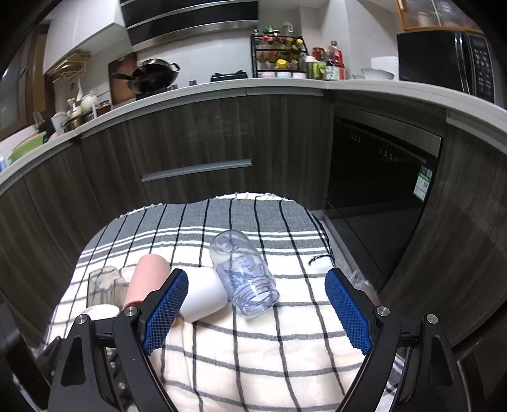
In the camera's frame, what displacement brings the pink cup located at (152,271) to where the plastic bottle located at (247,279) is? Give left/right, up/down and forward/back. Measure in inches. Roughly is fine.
right 5; down 0; back 0

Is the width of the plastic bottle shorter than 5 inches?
yes

